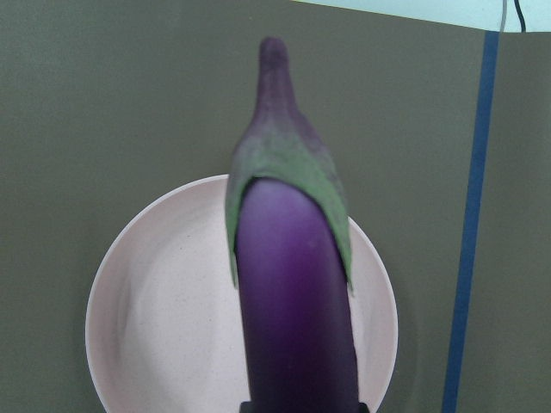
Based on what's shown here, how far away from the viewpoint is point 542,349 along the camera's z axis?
282 millimetres

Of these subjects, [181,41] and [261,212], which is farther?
[181,41]

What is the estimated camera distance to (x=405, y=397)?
28.1cm

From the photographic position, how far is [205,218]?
0.279m

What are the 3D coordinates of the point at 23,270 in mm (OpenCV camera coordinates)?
(-180, 45, 285)

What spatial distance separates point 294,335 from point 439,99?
0.236 meters

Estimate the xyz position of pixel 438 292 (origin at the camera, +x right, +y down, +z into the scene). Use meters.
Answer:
(0.116, 0.060, 0.283)

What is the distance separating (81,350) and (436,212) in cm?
27.1

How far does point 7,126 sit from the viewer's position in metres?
0.290

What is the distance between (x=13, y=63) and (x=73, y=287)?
171 millimetres

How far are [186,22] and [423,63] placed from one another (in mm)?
175

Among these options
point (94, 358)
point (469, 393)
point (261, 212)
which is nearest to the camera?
point (261, 212)

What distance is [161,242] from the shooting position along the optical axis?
0.275 meters

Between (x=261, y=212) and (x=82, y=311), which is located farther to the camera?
(x=82, y=311)

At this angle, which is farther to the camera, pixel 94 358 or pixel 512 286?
pixel 512 286

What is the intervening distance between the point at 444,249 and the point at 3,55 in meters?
0.351

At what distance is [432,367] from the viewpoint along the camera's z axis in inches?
11.07

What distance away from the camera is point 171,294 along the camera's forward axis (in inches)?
10.96

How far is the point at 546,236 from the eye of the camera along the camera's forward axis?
0.935 feet

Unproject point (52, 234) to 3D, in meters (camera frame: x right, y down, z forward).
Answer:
(-0.160, 0.019, 0.286)

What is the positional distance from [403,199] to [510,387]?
15.3 centimetres

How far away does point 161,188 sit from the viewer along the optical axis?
28.7 centimetres

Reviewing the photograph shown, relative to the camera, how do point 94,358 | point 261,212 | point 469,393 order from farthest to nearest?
1. point 469,393
2. point 94,358
3. point 261,212
